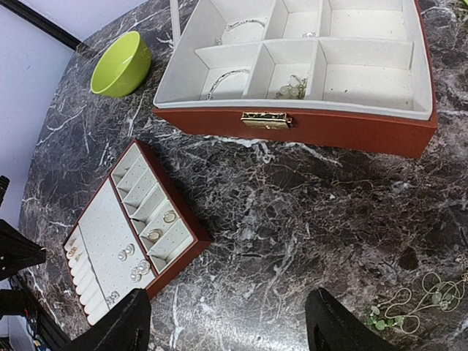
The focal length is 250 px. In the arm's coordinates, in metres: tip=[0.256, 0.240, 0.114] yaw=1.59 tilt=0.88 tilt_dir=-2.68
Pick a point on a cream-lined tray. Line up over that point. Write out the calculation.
Cream-lined tray: at (137, 204)
Going straight down, the gripper lands at: (290, 279)
Error right in the picture ≈ -0.157 m
Error up in the picture ≈ 0.073 m
Picture right, in the arm's axes = (cos(yaw), sin(yaw)) = (cos(1.59), sin(1.59)) = (-0.019, 1.000)
Picture up, in the arm's axes = (-sin(yaw), cos(yaw)) = (-1.000, -0.019)
Move = error right × picture right + error up × picture up = -0.157 × (-0.019, 1.000) + 0.073 × (-1.000, -0.019) = (-0.070, -0.158) m
Goal = tip + move = (0.256, 0.240) + (-0.070, -0.158) = (0.186, 0.082) m
Length of the move = √((-0.070)² + (-0.158)²) = 0.173 m
Lined up before the move (within 0.02 m)? 0.173 ≥ 0.02, so no
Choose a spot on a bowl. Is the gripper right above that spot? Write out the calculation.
Bowl: at (127, 73)
Going straight down, the gripper lands at: (290, 279)
Error right in the picture ≈ -0.183 m
Error up in the picture ≈ 0.249 m
Picture right, in the arm's axes = (cos(yaw), sin(yaw)) = (cos(1.59), sin(1.59)) = (-0.019, 1.000)
Picture up, in the arm's axes = (-sin(yaw), cos(yaw)) = (-1.000, -0.019)
Move = error right × picture right + error up × picture up = -0.183 × (-0.019, 1.000) + 0.249 × (-1.000, -0.019) = (-0.246, -0.188) m
Goal = tip + move = (0.256, 0.240) + (-0.246, -0.188) = (0.010, 0.052) m
Length of the move = √((-0.246)² + (-0.188)²) = 0.310 m
Lined up (within 0.02 m)? 0.310 ≥ 0.02, so no
